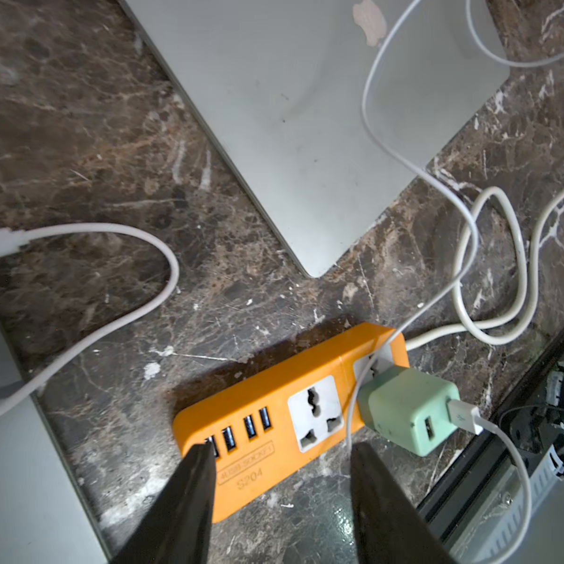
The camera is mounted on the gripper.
Up or down, and how much, to bring the fingers in line with the silver laptop at (269, 63) in the wrist camera picture in cm? Tell me briefly.
=> Should be 11.2 centimeters up.
Sideways distance, fingertips to the orange power strip at (275, 419) in cm? Tell me briefly.
=> For the orange power strip at (275, 419): 0.2 centimeters left.
Is the green charger at (403, 400) less than 6.1 centimeters away from the gripper tips or not?
=> No
How much distance separates the camera from the silver laptop at (269, 63) in cm? Tell me briefly.
=> It's about 19.5 centimeters away.
How far left/right must the TCP travel to sit in line with the silver laptop at (269, 63) in cm? Tell me briefly.
=> 0.6 centimeters left, roughly.
